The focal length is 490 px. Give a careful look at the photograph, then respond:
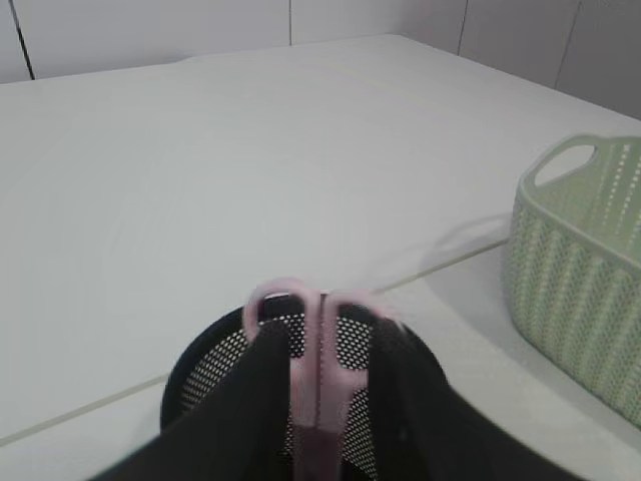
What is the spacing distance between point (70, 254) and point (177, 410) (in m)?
0.245

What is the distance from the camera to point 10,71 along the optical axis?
2.145 ft

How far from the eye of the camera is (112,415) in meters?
0.241

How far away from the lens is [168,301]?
308mm

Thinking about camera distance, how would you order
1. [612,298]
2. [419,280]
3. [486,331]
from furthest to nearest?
[419,280] → [486,331] → [612,298]

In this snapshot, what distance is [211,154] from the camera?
480 millimetres

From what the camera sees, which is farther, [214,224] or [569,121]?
[569,121]

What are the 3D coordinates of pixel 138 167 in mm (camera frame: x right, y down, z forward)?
(-166, -51, 452)

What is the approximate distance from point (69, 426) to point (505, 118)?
529mm

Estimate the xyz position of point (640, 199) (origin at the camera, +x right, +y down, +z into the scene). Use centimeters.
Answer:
(21.4, -1.6, 33.3)

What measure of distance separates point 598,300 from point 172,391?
0.190m

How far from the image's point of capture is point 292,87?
0.653m

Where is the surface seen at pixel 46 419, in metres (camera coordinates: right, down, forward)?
(-0.132, 0.094, 0.239)

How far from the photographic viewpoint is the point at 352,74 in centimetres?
70.6

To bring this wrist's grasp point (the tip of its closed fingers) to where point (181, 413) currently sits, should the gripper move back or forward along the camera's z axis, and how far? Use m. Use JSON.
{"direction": "forward", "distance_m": 0.022}

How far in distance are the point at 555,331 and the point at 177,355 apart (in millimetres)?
202

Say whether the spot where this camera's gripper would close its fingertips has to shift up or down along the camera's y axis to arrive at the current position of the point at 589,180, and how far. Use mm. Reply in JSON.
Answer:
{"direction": "up", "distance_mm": 63}

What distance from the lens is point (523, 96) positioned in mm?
646

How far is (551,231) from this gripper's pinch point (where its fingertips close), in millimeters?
163

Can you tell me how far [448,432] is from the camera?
73 mm

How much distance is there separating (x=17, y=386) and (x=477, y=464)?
0.862ft

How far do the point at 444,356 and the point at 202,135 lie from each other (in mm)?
347

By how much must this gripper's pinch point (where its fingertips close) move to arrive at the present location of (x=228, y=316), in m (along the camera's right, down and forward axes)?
(-0.035, -0.003, 0.054)

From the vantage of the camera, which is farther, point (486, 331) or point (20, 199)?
point (20, 199)

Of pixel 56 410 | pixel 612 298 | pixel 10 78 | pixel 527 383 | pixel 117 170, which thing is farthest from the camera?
pixel 10 78

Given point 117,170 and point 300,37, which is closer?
point 117,170

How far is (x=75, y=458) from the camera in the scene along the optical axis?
8.75 inches
